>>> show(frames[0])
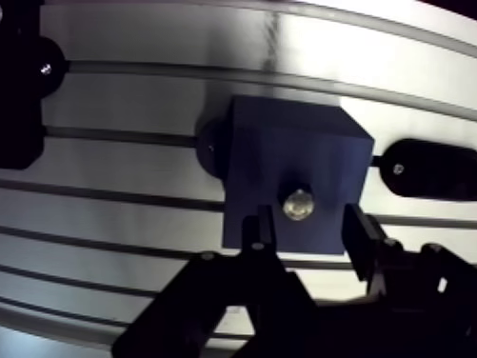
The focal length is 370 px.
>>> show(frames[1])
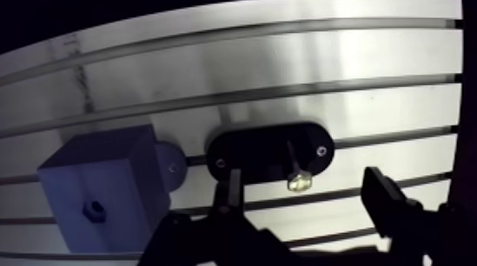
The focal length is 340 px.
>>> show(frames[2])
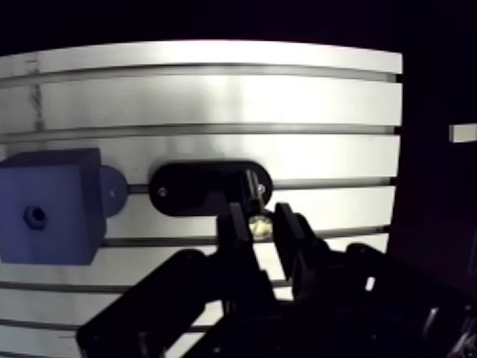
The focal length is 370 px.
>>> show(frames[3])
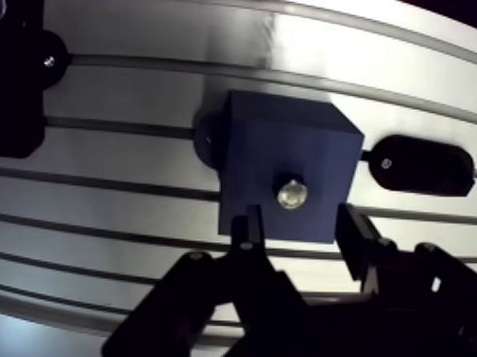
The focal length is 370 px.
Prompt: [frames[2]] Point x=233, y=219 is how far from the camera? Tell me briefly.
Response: 161mm.

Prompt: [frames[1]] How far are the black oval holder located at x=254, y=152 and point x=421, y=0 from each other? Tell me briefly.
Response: approx 190mm

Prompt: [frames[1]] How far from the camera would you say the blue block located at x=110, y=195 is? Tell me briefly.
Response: It's about 207mm away.

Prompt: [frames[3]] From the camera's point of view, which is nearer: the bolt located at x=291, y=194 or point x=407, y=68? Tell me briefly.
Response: I'd say the bolt located at x=291, y=194.

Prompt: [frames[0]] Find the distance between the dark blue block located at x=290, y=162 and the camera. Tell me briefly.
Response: The dark blue block located at x=290, y=162 sits about 184mm away.

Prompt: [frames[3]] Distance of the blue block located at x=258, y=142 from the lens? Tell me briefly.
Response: The camera is 194mm from the blue block located at x=258, y=142.

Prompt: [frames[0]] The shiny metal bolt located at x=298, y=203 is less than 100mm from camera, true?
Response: no

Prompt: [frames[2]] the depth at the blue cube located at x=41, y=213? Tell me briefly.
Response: Somewhere near 235mm.

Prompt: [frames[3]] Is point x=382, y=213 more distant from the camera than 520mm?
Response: no

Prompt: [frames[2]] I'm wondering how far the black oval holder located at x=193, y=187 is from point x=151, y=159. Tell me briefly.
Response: It comes to 43mm.

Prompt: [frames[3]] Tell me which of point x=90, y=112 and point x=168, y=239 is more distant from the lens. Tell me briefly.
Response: Point x=168, y=239 is farther.

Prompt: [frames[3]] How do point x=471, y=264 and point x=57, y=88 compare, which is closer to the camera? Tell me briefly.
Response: Point x=57, y=88, it seems.

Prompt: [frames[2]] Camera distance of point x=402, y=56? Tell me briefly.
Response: The depth is 310mm.

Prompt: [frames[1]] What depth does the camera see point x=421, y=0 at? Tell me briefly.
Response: Roughly 230mm.

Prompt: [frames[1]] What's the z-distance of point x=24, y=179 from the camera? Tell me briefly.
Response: Maybe 289mm.

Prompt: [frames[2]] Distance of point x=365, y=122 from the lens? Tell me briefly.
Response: Estimated at 318mm.

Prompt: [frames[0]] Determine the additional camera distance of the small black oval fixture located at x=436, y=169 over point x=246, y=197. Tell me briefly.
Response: My estimate is 55mm.

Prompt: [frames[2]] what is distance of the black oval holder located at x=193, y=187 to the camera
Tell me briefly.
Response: Roughly 296mm from the viewpoint.

